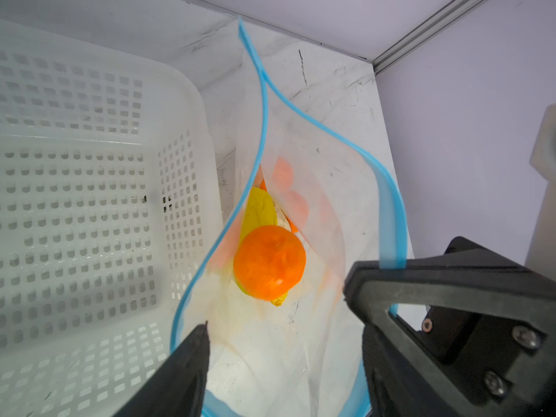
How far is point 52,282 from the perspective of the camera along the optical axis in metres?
0.24

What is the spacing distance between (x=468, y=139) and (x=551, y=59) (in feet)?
0.57

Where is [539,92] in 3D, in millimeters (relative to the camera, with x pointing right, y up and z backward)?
(519, 214, -434)

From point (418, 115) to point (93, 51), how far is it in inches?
26.87

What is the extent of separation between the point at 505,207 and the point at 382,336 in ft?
2.08

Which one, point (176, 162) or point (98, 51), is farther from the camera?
point (176, 162)

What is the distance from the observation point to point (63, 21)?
0.892ft

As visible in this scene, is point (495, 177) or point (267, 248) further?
point (495, 177)

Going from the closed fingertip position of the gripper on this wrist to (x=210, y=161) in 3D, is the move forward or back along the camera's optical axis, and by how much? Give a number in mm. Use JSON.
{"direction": "forward", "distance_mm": 139}

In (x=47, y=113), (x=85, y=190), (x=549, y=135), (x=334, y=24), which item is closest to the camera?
(x=549, y=135)

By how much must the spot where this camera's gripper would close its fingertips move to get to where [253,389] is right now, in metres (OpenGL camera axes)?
(-0.038, -0.188, -0.240)

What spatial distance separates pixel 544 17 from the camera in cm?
41.5

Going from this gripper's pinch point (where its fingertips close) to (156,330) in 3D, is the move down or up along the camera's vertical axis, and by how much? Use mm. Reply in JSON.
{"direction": "down", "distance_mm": 72}

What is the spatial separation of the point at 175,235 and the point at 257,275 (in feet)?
0.35

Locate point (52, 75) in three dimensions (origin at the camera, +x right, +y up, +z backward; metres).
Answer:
(-0.182, 0.101, -0.198)

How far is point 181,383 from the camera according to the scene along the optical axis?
0.07 m

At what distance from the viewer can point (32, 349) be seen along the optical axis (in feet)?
0.75

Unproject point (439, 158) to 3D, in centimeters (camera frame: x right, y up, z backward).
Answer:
(42.0, 12.1, -58.7)

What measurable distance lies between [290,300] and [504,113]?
582 mm

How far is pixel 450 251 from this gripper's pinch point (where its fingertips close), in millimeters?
115

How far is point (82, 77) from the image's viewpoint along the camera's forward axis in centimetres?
20.5

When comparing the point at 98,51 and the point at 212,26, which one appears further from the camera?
the point at 212,26

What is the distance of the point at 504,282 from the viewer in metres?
0.09

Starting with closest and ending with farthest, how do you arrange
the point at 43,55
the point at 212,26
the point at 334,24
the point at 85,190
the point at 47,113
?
the point at 43,55, the point at 47,113, the point at 85,190, the point at 212,26, the point at 334,24

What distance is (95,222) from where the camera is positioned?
0.26 meters

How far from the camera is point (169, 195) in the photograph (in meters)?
0.28

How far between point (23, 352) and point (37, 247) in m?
0.09
